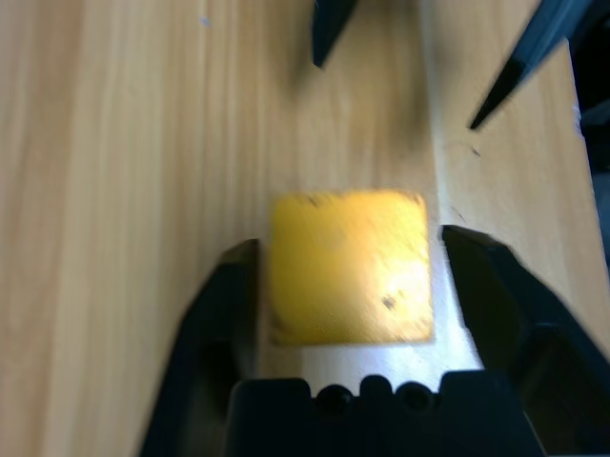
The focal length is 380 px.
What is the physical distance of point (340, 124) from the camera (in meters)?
0.23

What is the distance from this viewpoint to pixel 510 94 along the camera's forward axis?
14.7 centimetres

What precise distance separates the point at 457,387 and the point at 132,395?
7.58 inches

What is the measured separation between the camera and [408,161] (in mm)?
223

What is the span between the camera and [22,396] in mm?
201

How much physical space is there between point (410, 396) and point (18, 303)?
0.23 metres

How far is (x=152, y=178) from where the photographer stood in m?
0.22

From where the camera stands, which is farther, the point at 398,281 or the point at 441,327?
the point at 441,327

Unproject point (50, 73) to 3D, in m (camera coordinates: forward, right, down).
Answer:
(0.235, -0.162, -0.099)

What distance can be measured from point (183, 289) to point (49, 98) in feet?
0.49

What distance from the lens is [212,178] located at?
223 mm

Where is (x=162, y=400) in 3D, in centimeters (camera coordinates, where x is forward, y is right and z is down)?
(6.6, -2.5, 3.0)

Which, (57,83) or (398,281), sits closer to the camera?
(398,281)

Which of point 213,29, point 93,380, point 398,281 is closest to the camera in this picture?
point 398,281

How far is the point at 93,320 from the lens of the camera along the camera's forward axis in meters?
0.21

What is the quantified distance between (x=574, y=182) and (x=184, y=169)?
230mm

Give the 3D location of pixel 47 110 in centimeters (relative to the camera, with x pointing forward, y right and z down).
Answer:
(23.1, -16.1, -7.4)

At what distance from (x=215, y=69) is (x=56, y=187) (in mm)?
120

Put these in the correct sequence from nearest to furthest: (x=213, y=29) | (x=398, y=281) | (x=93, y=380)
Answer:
(x=398, y=281) < (x=93, y=380) < (x=213, y=29)

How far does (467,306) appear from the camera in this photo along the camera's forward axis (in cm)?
10.6

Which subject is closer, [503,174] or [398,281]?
[398,281]

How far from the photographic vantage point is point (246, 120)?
22.9 cm

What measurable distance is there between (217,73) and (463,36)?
0.16 meters
